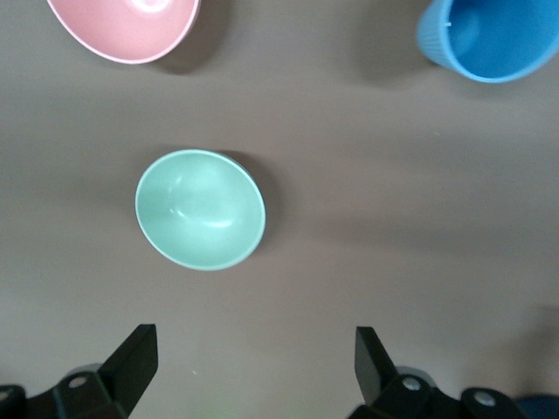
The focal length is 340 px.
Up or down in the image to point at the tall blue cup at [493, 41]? Up
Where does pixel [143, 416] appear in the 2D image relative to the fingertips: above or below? Below
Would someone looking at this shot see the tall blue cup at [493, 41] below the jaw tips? No
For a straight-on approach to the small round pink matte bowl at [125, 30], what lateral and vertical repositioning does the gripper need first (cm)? Left by 13.5 centimeters, then up by 21.0 centimeters
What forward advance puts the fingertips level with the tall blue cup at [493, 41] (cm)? 14.7 centimeters
